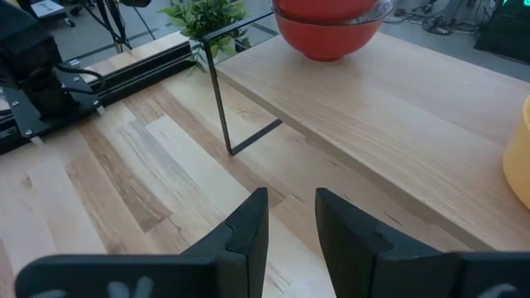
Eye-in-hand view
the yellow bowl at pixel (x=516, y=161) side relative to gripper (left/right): right
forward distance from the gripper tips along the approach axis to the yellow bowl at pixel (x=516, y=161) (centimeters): 5.9
